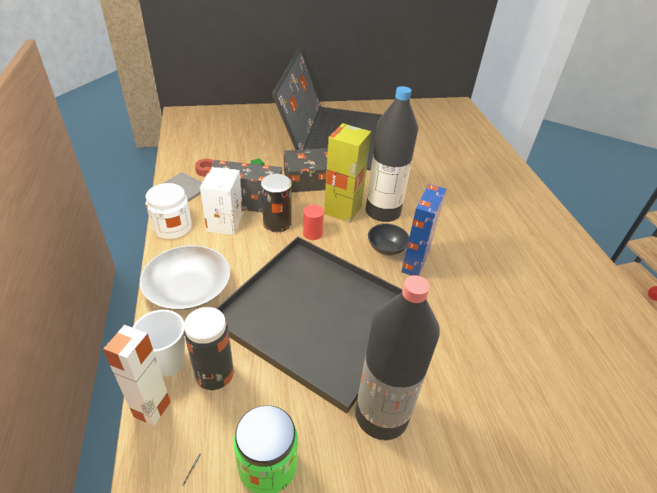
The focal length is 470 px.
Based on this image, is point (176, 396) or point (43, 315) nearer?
point (176, 396)

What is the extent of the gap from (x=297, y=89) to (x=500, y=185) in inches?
24.49

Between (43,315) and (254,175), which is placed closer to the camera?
(254,175)

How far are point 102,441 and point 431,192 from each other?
122.0 cm

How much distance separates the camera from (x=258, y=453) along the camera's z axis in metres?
0.611

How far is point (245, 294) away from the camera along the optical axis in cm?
94.1

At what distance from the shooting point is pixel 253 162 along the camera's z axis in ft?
4.083

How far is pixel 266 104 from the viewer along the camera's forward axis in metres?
1.542

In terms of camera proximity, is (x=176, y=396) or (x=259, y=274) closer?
(x=176, y=396)

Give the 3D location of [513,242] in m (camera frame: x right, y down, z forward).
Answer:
(0.432, -0.009, 1.107)

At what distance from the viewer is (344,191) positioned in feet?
3.527

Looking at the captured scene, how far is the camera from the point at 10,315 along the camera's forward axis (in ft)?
3.455

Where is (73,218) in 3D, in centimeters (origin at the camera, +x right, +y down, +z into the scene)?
(-80.6, -8.7, 149.9)

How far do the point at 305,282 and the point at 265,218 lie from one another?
18.9cm

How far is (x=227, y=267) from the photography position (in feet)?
3.103

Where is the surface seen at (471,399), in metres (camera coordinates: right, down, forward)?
(0.242, 0.259, 0.802)

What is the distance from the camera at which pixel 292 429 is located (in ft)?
2.090

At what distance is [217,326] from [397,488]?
0.354m

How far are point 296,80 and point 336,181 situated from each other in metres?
0.440

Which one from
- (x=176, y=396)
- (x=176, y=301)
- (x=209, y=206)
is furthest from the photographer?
(x=209, y=206)

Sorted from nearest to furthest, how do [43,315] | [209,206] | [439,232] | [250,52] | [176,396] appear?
[176,396] → [209,206] → [439,232] → [43,315] → [250,52]

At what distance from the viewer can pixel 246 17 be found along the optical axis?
1.361 m

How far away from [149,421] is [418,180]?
34.34 inches
